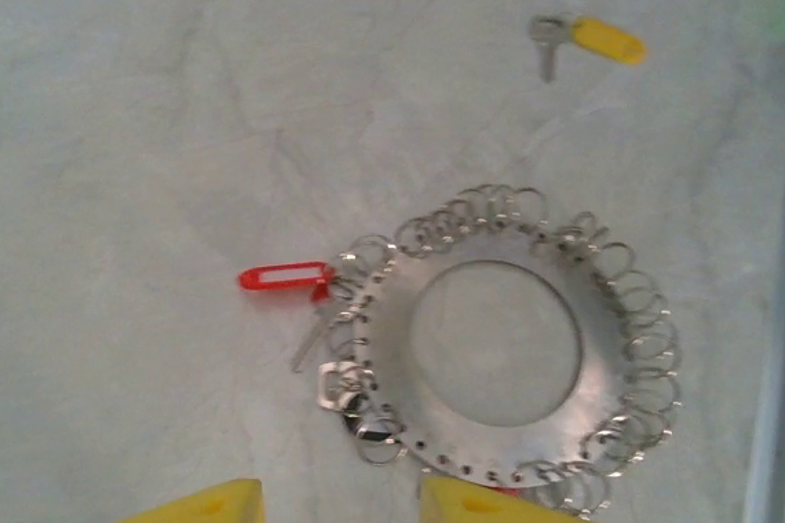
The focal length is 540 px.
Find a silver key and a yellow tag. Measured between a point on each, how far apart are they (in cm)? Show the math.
Silver key: at (547, 30), depth ≈ 34.3 cm
Yellow tag: at (594, 35), depth ≈ 33.9 cm
Gap across the image ≈ 2.8 cm
Depth gap = 34.3 - 33.9 = 0.4 cm
Straight-line distance = √(gap across the image² + depth gap²) = √(2.8² + 0.4²) = 2.8 cm
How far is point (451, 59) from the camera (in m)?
0.334
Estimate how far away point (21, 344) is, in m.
0.268
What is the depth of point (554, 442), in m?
0.252
